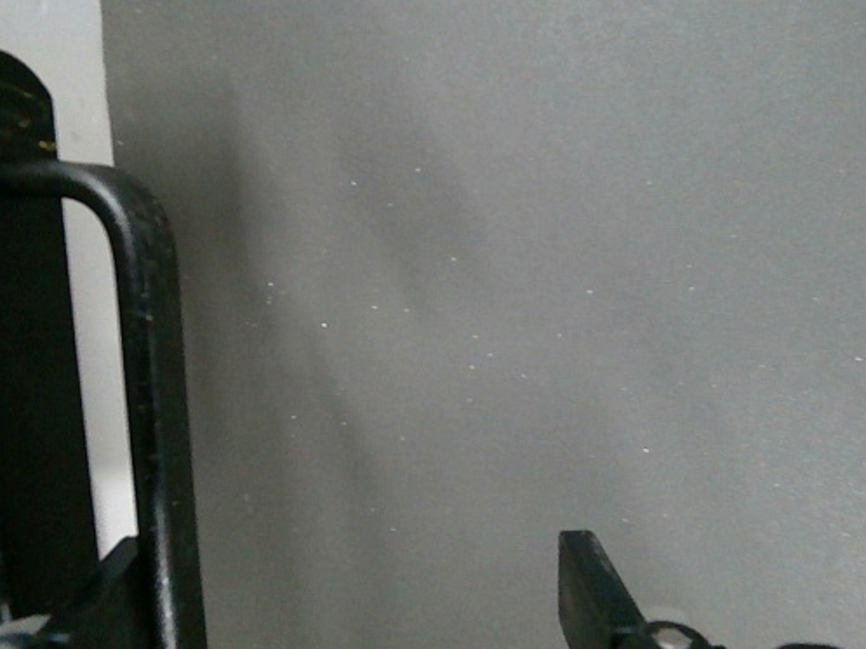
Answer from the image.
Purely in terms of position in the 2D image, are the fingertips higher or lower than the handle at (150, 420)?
lower
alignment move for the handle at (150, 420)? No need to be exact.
left by 39 mm, up by 46 mm
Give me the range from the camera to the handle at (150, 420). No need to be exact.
130 mm
